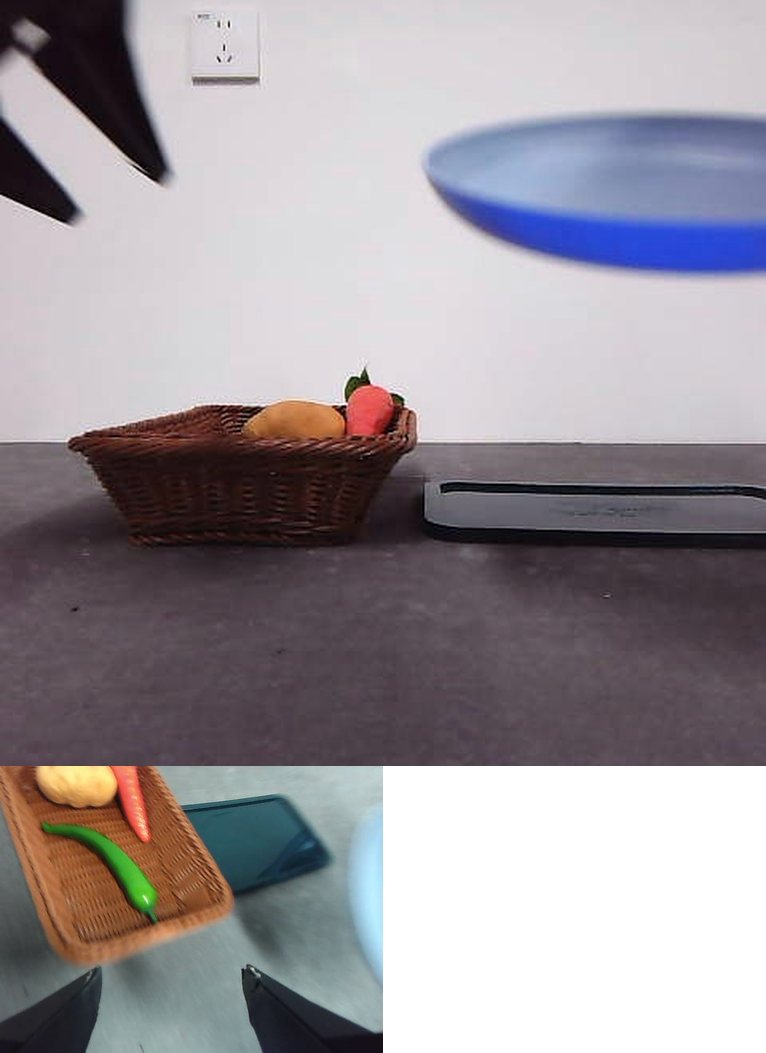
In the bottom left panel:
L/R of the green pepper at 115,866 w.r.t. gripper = left
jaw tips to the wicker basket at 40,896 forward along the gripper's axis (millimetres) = 159
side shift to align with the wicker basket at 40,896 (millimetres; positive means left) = 119
